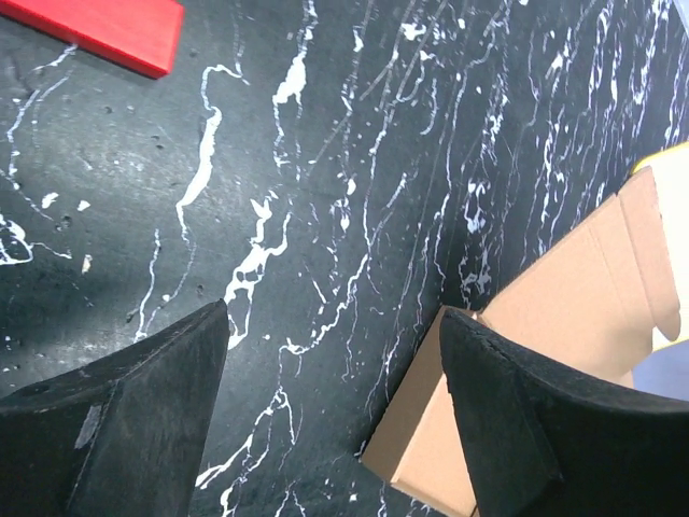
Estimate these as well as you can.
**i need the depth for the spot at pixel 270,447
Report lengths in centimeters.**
The spot at pixel 270,447 is at a depth of 24.8 cm.

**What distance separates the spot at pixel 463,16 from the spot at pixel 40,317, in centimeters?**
The direct distance between the spot at pixel 463,16 and the spot at pixel 40,317 works out to 31.6 cm.

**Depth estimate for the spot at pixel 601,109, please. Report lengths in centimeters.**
From the lens, the spot at pixel 601,109 is about 46.4 cm away.

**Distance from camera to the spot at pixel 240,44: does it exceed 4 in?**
Yes

